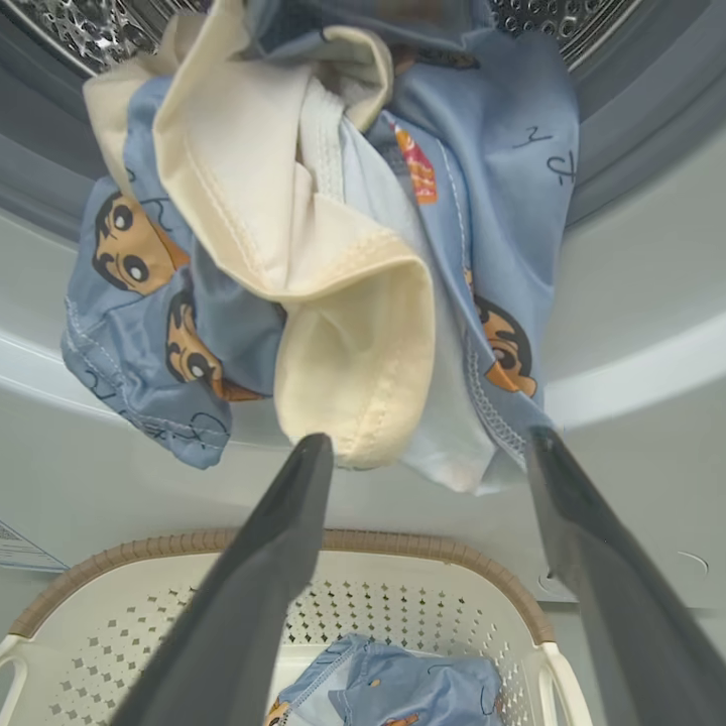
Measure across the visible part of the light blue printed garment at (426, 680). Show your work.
True size ~ 13.8 cm
Edges: (296, 680), (499, 680)
Size in pixels = 499 - 296 = 203 px
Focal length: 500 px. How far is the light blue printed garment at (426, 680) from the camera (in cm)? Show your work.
Distance = focal length * true size / size in pixels = 500 * 13.8 / 203 = 34.0 cm
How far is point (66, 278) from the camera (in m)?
0.189
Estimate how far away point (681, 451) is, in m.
0.224
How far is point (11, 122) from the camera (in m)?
0.156
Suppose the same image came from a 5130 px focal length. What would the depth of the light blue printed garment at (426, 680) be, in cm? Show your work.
Distance = focal length * true size / size in pixels = 5130 * 13.8 / 203 = 348.7 cm
